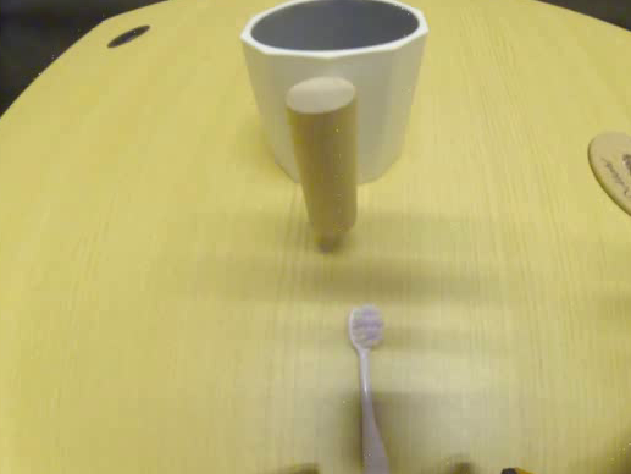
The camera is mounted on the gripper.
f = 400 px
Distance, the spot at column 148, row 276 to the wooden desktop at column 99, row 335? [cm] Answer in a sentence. A string stretched from the spot at column 148, row 276 to the wooden desktop at column 99, row 335 would measure 4.4 cm.
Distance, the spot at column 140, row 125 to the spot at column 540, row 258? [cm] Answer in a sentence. A string stretched from the spot at column 140, row 125 to the spot at column 540, row 258 would measure 27.8 cm.
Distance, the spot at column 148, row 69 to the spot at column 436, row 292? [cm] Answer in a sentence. A string stretched from the spot at column 148, row 69 to the spot at column 436, row 292 would measure 32.8 cm.
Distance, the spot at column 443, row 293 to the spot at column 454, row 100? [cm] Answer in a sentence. A string stretched from the spot at column 443, row 293 to the spot at column 454, row 100 would measure 15.7 cm.
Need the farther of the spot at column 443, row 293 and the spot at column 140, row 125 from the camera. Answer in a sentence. Seen from the camera, of the spot at column 443, row 293 and the spot at column 140, row 125 the further one is the spot at column 140, row 125.
